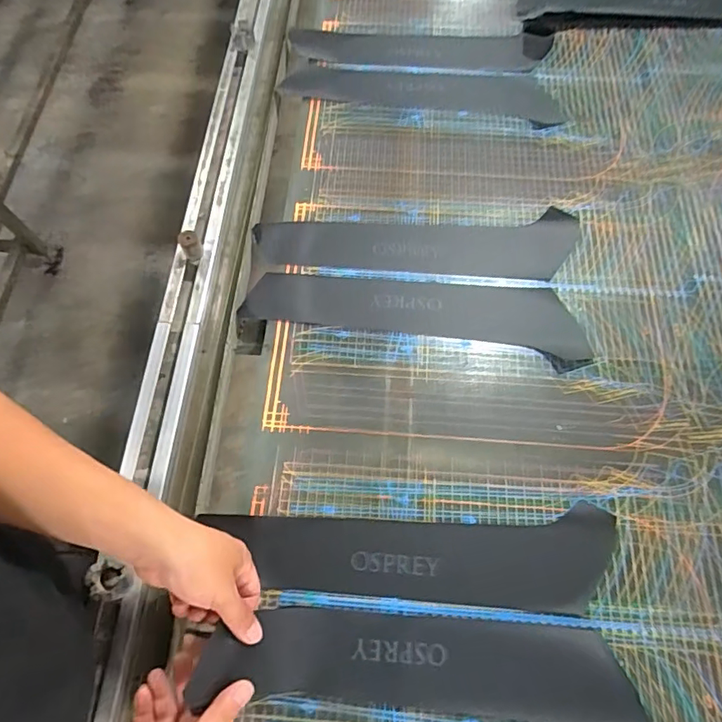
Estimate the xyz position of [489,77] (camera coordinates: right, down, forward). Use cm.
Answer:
(21.6, -47.8, 85.0)

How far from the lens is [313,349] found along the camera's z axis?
0.629 meters

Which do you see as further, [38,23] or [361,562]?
[38,23]

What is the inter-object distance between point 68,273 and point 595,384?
4.914 ft

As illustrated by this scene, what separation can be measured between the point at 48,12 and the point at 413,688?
8.204 ft

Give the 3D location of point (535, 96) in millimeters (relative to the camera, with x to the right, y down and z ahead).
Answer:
(286, -436, 831)

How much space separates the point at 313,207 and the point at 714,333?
555 mm

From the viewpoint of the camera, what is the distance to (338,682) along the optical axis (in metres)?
0.486

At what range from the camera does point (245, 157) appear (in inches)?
29.43

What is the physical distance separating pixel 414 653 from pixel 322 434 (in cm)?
24.2

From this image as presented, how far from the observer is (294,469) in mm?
567

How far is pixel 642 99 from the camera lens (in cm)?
84.2

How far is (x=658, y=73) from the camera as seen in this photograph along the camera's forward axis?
875 mm

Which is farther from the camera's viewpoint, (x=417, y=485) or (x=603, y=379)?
(x=603, y=379)

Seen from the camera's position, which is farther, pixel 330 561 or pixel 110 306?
pixel 110 306

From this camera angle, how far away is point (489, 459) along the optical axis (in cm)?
57.3

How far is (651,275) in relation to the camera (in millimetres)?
681

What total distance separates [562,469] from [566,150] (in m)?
0.504

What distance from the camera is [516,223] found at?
2.350 ft

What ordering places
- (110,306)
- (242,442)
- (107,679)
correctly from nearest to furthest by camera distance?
(107,679) < (242,442) < (110,306)

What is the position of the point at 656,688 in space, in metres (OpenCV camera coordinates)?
(0.285, 0.316, 0.487)

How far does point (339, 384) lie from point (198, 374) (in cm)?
17.1

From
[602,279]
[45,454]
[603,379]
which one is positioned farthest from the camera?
[602,279]
